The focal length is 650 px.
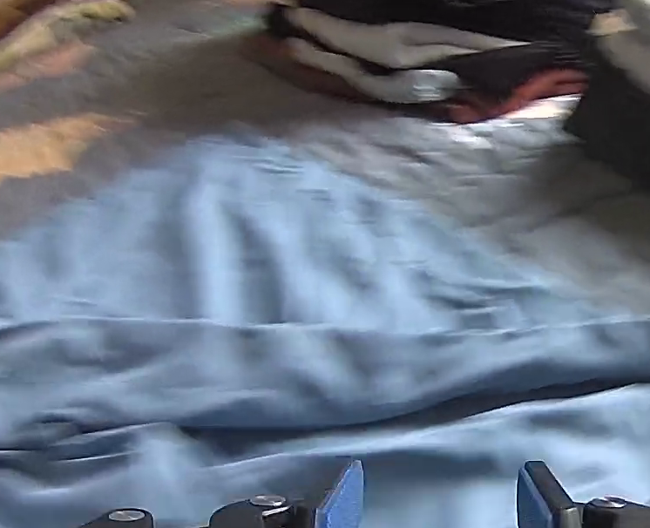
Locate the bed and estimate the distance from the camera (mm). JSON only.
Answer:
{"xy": [75, 125], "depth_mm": 750}

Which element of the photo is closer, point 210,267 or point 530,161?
point 210,267

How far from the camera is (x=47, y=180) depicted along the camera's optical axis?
61.4 cm

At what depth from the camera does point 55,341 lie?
1.008 ft

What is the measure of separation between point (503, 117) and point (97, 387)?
0.422 m

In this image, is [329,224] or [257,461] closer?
[257,461]

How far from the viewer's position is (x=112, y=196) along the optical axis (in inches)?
21.24

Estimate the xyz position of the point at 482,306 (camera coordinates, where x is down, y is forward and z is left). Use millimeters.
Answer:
(22, 336, -82)

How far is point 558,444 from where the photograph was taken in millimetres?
252

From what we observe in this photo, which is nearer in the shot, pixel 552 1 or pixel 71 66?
pixel 552 1

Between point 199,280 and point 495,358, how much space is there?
7.56 inches

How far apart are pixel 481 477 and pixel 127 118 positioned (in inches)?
24.53

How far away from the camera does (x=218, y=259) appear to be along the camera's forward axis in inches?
16.39

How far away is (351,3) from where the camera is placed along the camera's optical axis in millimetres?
653

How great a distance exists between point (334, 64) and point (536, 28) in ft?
0.709

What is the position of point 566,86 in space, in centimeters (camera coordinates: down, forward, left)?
(-18.3, 61.0, -23.7)

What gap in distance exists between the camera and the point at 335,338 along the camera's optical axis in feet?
0.998

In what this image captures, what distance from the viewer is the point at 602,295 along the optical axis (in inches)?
12.97
